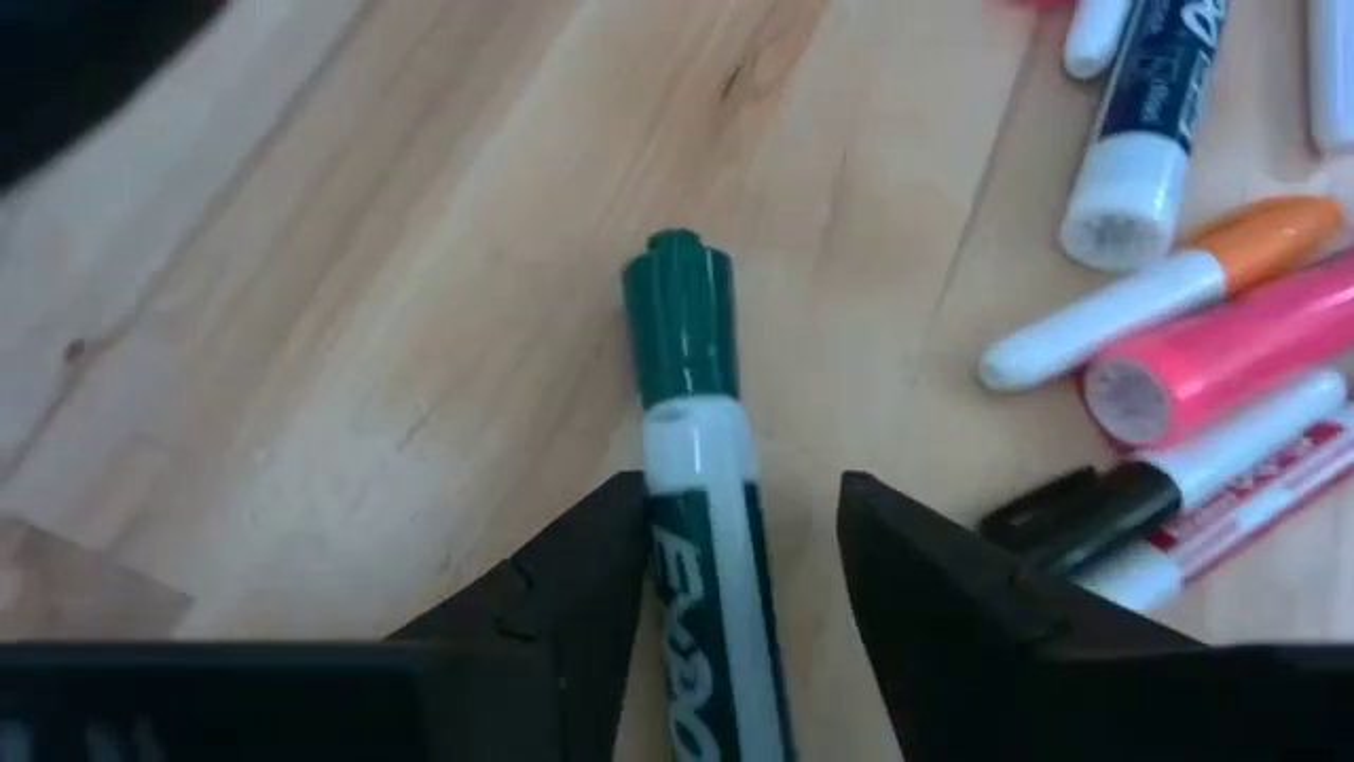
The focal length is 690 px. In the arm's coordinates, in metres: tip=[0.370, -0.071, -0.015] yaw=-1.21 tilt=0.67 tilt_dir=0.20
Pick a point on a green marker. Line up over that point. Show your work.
Green marker: pixel (722, 648)
Going straight down, the gripper lands at: (744, 507)
Gap right in the image: about -0.006 m
Gap up in the image: about -0.020 m
Image right, in the arm's axes = (cos(yaw), sin(yaw)) = (cos(-1.21), sin(-1.21)) = (0.353, -0.936)
Image up, in the arm's axes = (-sin(yaw), cos(yaw)) = (0.936, 0.353)
Move = gap right * image right + gap up * image up = -0.006 * (0.353, -0.936) + (-0.020) * (0.936, 0.353) = (-0.021, -0.001) m
Target = tip + move = (0.370, -0.071) + (-0.021, -0.001) = (0.349, -0.072) m
Length of the move = sqrt((-0.021)^2 + (-0.001)^2) = 0.021 m
Lined up already (within 0.02 m)? 0.021 >= 0.02, so no
